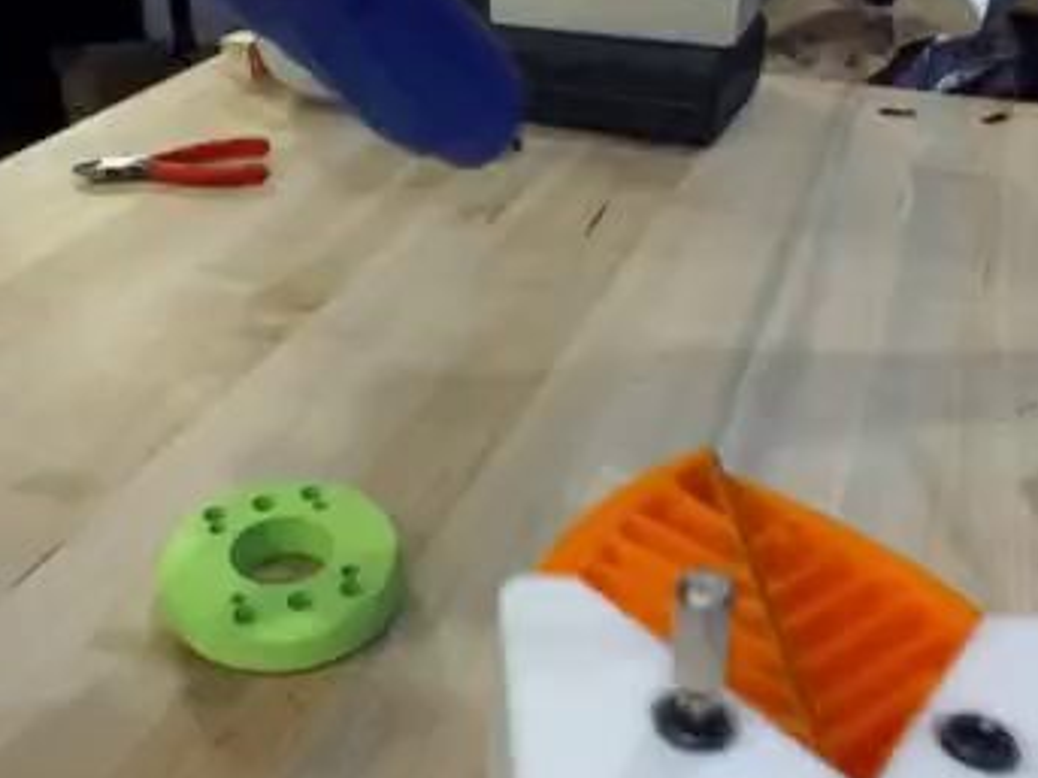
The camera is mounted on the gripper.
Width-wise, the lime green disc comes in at 8.8 cm.
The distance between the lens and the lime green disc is 42.0 cm.
